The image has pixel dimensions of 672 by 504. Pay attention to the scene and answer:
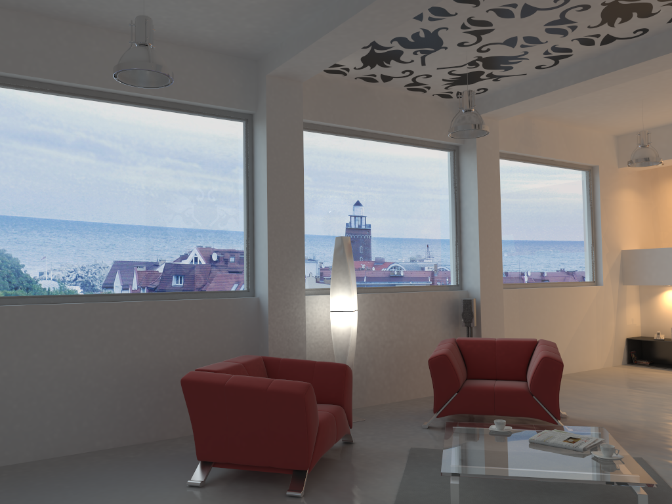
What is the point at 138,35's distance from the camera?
380 cm

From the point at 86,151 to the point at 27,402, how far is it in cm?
207

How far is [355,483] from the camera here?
12.7ft

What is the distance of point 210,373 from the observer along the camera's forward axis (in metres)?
4.07

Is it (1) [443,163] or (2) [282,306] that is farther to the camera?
(1) [443,163]

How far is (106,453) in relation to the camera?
4.64 meters

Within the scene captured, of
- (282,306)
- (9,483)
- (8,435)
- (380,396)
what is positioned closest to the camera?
(9,483)

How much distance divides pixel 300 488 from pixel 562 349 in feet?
18.0

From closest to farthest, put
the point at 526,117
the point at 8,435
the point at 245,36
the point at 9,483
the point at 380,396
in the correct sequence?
1. the point at 9,483
2. the point at 8,435
3. the point at 245,36
4. the point at 380,396
5. the point at 526,117

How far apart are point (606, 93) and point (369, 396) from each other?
4.48m

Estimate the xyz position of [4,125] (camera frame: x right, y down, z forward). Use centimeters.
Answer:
(-262, -100, 460)

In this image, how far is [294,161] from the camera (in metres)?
5.64

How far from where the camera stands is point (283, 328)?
5.48 m

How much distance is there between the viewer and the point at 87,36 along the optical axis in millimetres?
4842

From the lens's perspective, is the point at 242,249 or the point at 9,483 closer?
the point at 9,483

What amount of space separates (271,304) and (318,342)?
30.7 inches

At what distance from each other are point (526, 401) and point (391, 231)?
2470 millimetres

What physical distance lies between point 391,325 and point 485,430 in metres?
2.44

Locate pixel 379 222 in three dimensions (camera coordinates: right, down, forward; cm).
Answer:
(49, -33, 658)

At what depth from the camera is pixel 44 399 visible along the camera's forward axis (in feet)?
14.9

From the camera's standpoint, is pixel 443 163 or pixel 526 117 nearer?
pixel 443 163

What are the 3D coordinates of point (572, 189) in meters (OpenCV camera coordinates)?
(3.47, -0.92, 8.53)

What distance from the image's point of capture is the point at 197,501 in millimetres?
3609
